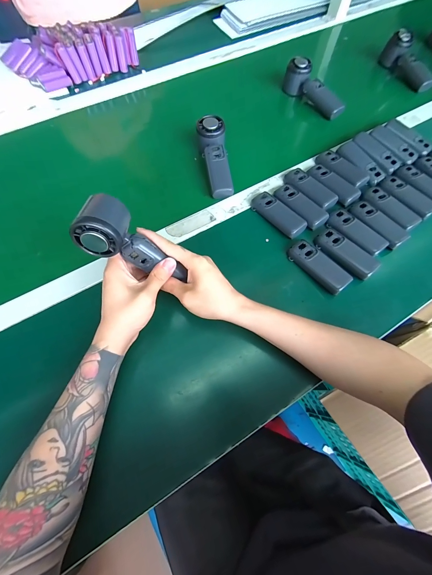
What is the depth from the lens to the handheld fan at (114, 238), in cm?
31.0
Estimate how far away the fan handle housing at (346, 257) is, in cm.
40.7
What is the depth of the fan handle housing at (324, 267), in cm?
39.6
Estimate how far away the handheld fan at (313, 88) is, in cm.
55.7
